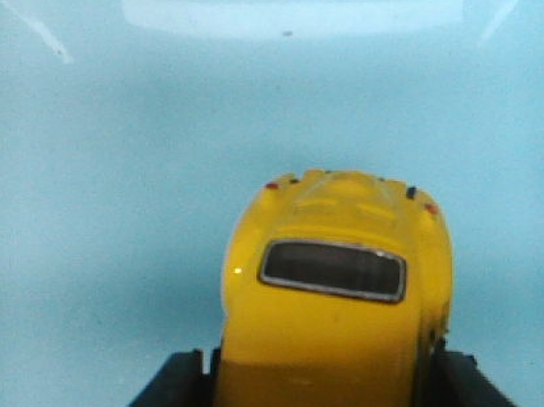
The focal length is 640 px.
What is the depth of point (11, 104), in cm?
24.2
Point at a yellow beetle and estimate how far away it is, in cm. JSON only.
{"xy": [338, 265], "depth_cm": 11.3}
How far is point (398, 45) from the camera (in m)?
0.247
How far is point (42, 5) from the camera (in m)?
0.247
